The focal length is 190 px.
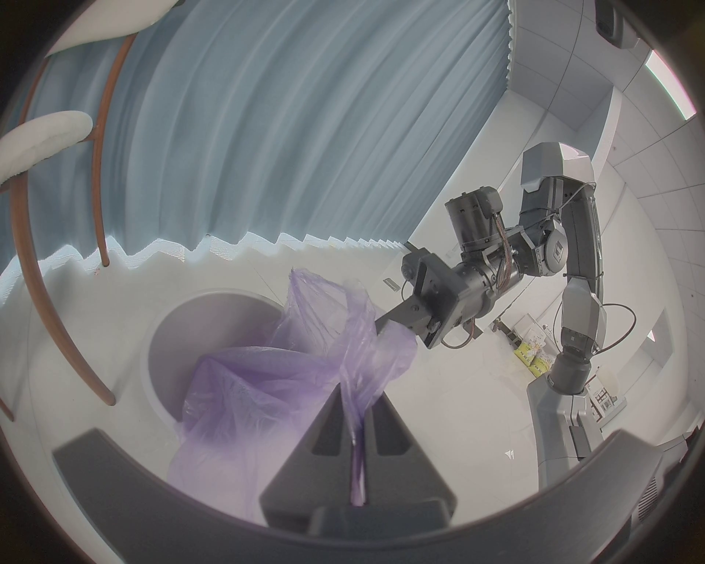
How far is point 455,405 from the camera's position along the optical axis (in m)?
0.663

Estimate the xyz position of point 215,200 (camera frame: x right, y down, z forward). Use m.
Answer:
(-0.497, -0.302, 0.570)

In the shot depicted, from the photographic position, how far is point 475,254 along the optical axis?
7.47 inches

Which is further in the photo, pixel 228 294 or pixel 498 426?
pixel 498 426

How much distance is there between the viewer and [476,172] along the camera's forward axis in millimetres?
1924

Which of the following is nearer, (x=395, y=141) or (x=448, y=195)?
(x=395, y=141)

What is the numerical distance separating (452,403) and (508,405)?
633 mm

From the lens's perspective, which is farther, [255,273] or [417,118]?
[417,118]

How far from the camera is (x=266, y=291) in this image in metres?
0.646

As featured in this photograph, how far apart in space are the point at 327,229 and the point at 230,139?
0.757 meters

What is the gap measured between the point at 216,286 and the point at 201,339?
334 mm

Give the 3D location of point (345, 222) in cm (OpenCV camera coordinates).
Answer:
(-4.0, -40.6, 124.2)

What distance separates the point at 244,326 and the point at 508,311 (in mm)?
2764

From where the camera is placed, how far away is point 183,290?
1.473ft

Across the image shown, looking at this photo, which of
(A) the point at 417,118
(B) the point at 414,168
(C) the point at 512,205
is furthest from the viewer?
(C) the point at 512,205

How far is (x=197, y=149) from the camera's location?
367 millimetres

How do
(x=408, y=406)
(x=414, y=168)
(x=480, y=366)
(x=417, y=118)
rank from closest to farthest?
(x=408, y=406)
(x=417, y=118)
(x=480, y=366)
(x=414, y=168)

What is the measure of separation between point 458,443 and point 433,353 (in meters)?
0.450

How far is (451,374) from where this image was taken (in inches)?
32.59

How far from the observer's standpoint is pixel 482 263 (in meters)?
0.182

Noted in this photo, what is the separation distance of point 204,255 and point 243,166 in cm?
35.1

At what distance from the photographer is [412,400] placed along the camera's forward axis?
0.590 metres

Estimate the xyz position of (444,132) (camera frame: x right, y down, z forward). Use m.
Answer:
(0.761, -1.238, 1.217)
